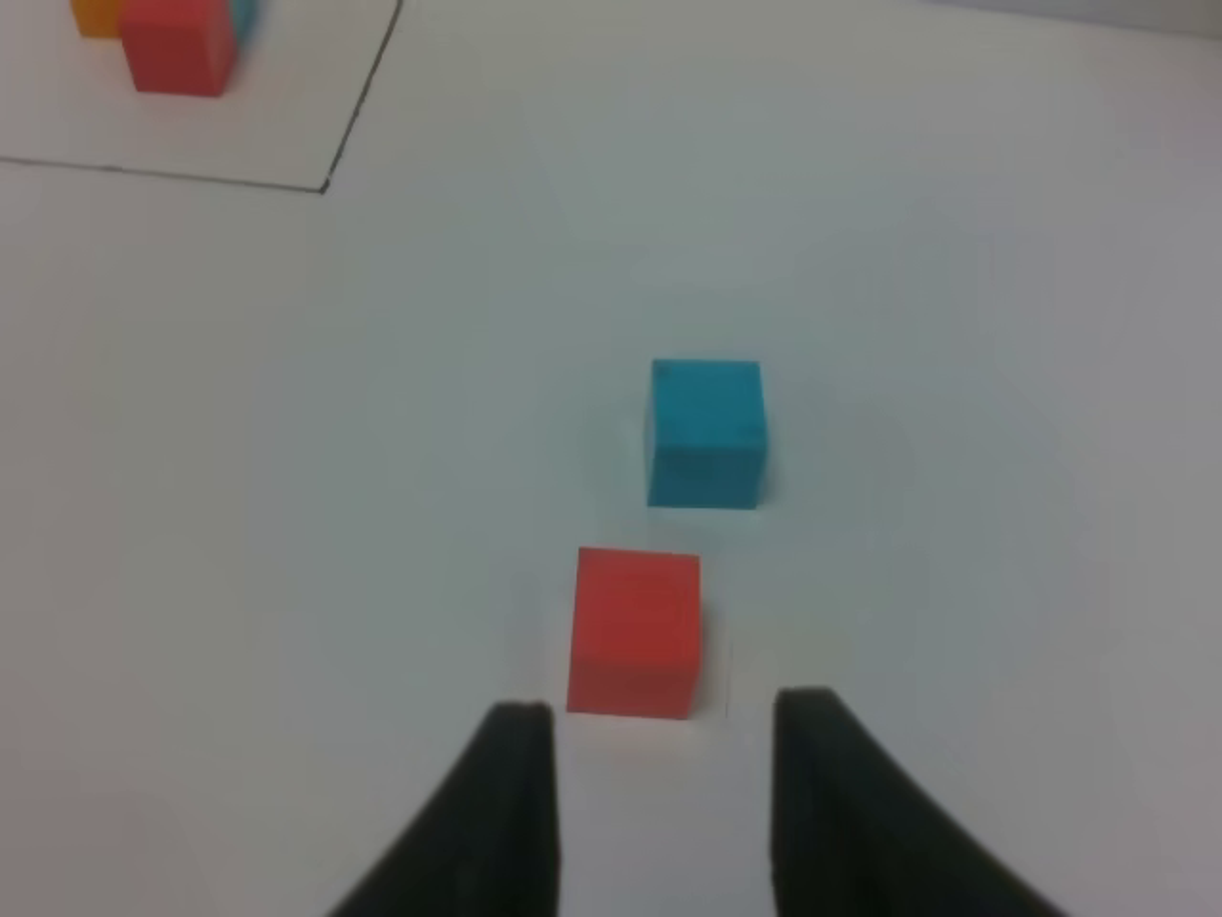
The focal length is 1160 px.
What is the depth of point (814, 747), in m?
0.102
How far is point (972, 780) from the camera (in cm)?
38.2
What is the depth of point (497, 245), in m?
0.520
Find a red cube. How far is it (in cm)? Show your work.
Location: (634, 633)
Endpoints: (632, 715), (643, 551)
Apparent span = sqrt((643 - 632)^2 + (715 - 551)^2) = 164 px
True span: about 5.4 cm
Distance = focal length * true span / apparent span = 1160 * 5.4 / 164 = 38.2 cm
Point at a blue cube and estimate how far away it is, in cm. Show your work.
Location: (707, 432)
Endpoints: (708, 360), (708, 507)
Apparent span = 507 - 360 = 147 px
True span: about 5.5 cm
Distance = focal length * true span / apparent span = 1160 * 5.5 / 147 = 43.4 cm
